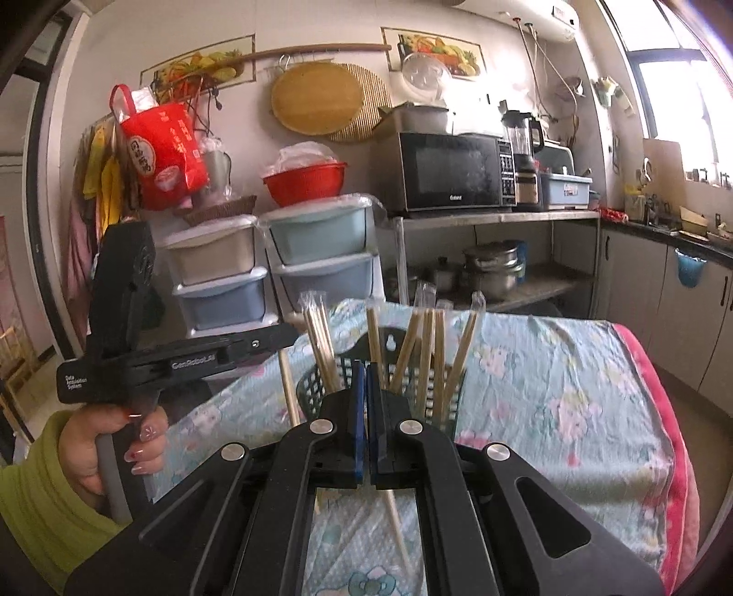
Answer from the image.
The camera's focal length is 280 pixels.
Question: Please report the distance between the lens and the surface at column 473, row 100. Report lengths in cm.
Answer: Roughly 106.1 cm.

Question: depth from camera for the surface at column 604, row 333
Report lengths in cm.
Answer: 45.0 cm or so.

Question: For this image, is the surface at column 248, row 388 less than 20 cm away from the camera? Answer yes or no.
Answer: no

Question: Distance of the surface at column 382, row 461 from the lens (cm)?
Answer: The camera is 7.0 cm from the surface at column 382, row 461.

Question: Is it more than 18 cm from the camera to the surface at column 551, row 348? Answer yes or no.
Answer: yes

